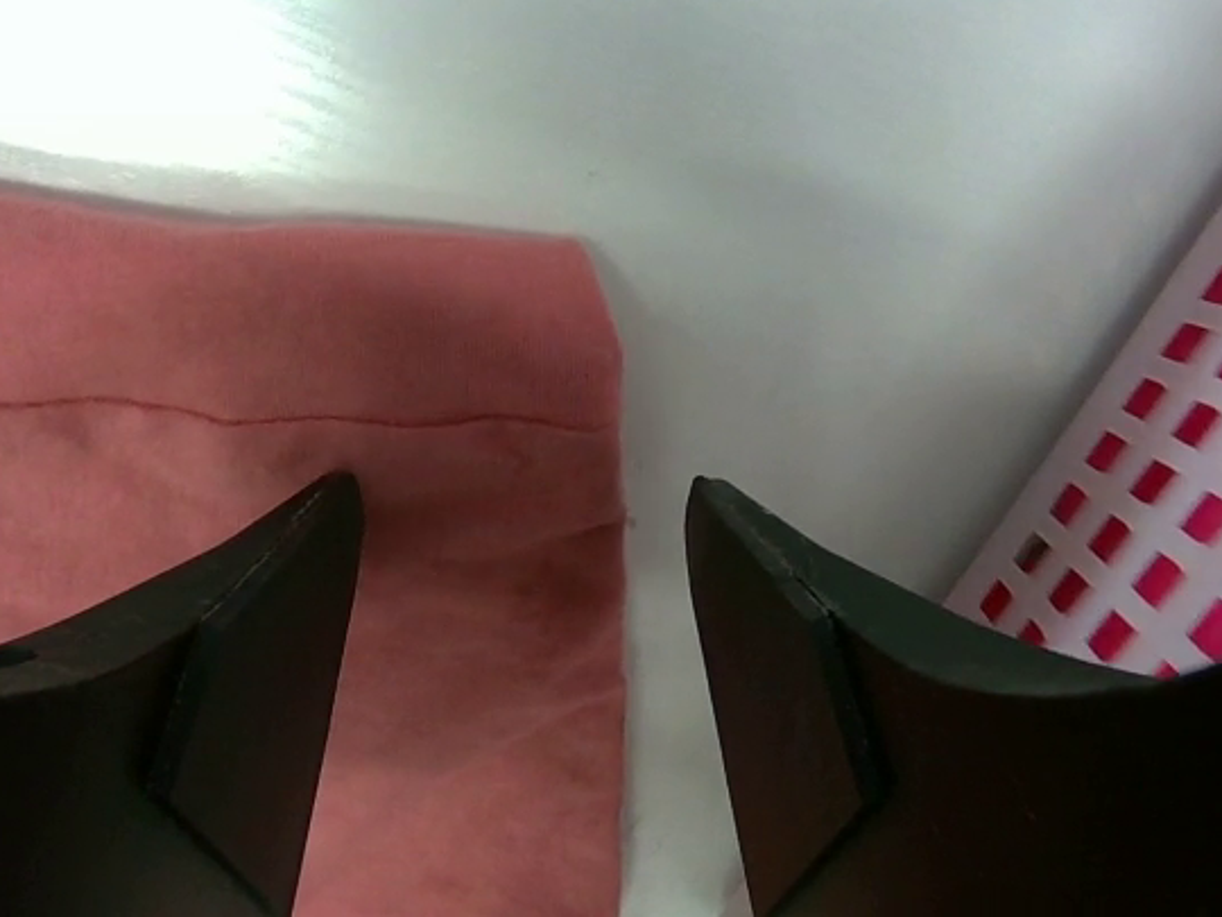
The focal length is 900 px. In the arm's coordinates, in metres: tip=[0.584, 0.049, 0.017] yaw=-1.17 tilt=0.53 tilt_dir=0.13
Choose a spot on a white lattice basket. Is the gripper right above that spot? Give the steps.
White lattice basket: at (1162, 510)
Going straight down, the gripper lands at: (517, 489)
Error right in the picture ≈ 0.096 m
Error up in the picture ≈ 0.003 m
Picture right, in the arm's axes = (cos(yaw), sin(yaw)) = (cos(-1.17), sin(-1.17)) = (0.390, -0.921)
Picture up, in the arm's axes = (-sin(yaw), cos(yaw)) = (0.921, 0.390)
Move = error right × picture right + error up × picture up = 0.096 × (0.390, -0.921) + 0.003 × (0.921, 0.390) = (0.040, -0.087) m
Target = tip + move = (0.584, 0.049) + (0.040, -0.087) = (0.624, -0.038) m
Length of the move = √(0.040² + (-0.087)²) = 0.096 m
Lined up (within 0.02 m)? 0.096 ≥ 0.02, so no
